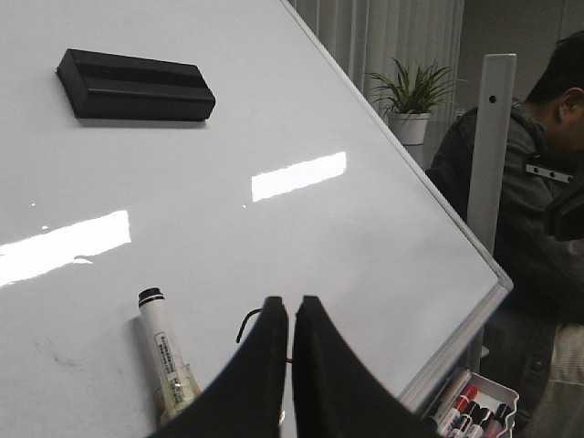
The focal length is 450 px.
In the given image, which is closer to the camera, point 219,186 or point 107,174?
point 107,174

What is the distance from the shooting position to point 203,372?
291 mm

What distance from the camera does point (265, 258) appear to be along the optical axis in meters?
0.377

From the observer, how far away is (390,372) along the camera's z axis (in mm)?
382

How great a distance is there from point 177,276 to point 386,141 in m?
0.397

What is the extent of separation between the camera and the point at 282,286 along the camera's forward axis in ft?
1.215

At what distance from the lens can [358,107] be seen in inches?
25.11

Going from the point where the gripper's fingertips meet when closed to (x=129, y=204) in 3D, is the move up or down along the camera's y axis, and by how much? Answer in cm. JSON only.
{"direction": "up", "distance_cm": 3.0}

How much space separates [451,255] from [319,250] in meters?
0.210

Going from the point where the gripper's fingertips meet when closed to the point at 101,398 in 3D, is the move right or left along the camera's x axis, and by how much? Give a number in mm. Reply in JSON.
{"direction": "left", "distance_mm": 105}

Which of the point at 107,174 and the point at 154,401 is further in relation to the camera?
the point at 107,174

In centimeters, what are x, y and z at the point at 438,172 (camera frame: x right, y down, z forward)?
(28.8, -5.5, 88.9)

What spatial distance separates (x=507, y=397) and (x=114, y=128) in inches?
22.94

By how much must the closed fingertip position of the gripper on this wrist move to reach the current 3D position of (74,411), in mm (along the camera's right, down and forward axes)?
(-116, 79, 125)

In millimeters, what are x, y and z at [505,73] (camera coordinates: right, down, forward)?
(254, -152, 540)

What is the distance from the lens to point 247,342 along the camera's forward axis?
0.087 metres

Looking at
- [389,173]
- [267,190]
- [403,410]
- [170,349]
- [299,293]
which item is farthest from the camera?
[389,173]

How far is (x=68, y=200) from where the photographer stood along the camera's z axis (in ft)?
1.014

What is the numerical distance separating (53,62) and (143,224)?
0.164 meters

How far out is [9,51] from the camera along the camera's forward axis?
35.3 centimetres

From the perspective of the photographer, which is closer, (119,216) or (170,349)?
(170,349)

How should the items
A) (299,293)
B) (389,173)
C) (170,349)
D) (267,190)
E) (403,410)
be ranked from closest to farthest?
(403,410) < (170,349) < (299,293) < (267,190) < (389,173)

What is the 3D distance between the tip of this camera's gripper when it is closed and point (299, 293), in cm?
26.4

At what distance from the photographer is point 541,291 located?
2.502 ft

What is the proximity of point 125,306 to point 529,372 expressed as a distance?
2.463 ft

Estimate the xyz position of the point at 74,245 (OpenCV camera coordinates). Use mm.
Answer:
(-141, 29, 294)

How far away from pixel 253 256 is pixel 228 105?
7.18 inches
